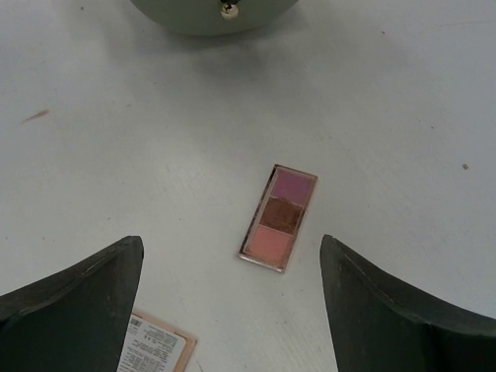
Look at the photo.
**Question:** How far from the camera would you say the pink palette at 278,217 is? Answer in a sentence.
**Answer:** In camera coordinates, the pink palette at 278,217 has a depth of 37.4 centimeters.

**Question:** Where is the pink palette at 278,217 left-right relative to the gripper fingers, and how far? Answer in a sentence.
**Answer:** The lateral move that lines the hand up with the pink palette at 278,217 is 3.6 centimeters to the right.

